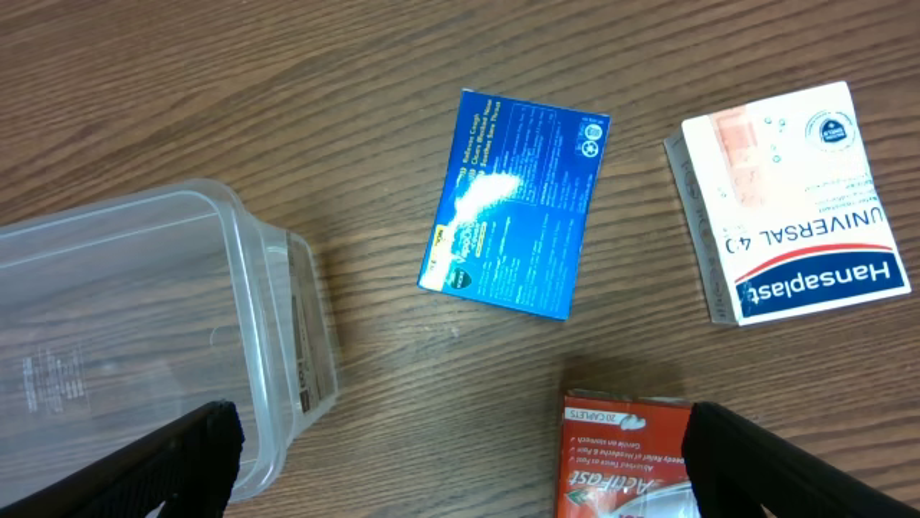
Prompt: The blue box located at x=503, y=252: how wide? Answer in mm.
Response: ~77 millimetres

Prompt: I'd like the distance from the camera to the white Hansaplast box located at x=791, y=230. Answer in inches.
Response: ~8.9 inches

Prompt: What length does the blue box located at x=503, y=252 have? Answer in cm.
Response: ~11.0 centimetres

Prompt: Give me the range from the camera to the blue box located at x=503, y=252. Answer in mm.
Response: ~247 millimetres

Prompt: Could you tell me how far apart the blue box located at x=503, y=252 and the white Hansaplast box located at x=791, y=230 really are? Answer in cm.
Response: ~14.0 centimetres

